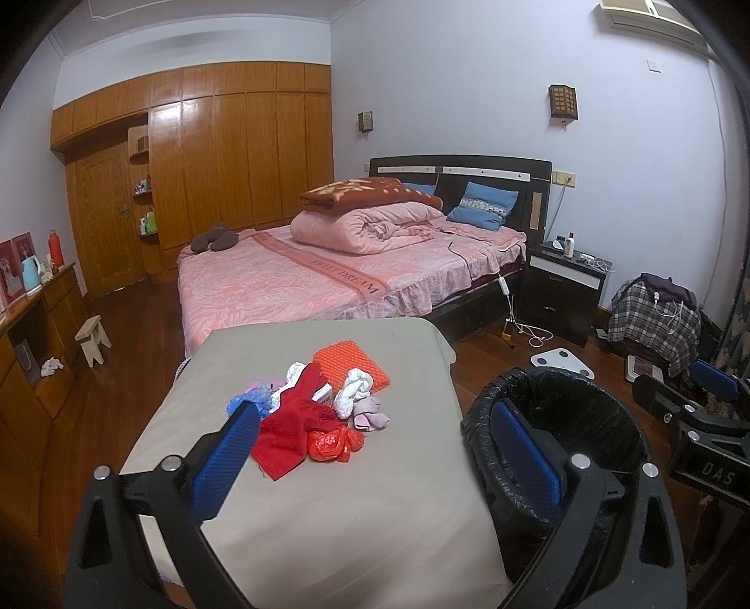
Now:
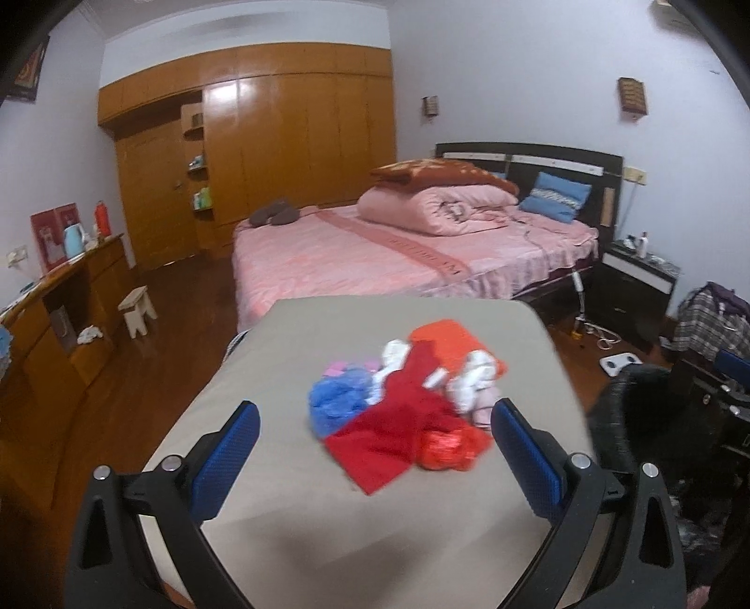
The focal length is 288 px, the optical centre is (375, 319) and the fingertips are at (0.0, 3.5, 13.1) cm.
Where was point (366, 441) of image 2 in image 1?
[269, 441]
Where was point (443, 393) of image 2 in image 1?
[331, 403]
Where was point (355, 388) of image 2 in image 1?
[256, 402]
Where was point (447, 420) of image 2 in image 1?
[326, 423]
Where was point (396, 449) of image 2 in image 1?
[290, 446]
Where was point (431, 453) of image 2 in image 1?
[315, 448]
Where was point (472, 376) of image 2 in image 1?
[349, 389]
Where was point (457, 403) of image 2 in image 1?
[338, 410]
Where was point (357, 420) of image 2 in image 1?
[261, 425]
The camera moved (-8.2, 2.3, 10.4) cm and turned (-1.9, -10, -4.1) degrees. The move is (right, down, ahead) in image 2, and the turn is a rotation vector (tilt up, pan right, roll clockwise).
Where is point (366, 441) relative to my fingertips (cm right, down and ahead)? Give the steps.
Same point in image 1: (269, 441)
Lens distortion: too large to triangulate
Estimated depth ≈ 26.6 cm
Right of the camera ≈ -0.9 cm
Down from the camera ≈ 12.1 cm
Offset = (right, down, depth) − fingertips = (-0.9, 12.1, 26.6) − (0.0, 3.5, 13.1) = (-0.9, 8.6, 13.5) cm
Between the fingers? no
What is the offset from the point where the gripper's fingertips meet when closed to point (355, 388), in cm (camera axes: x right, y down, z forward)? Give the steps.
Same point in image 1: (256, 402)
Lens distortion: too large to triangulate
Estimated depth ≈ 27.3 cm
Right of the camera ≈ -1.9 cm
Down from the camera ≈ 6.7 cm
Offset = (right, down, depth) − fingertips = (-1.9, 6.7, 27.3) − (0.0, 3.5, 13.1) = (-1.9, 3.2, 14.2) cm
Between the fingers? no
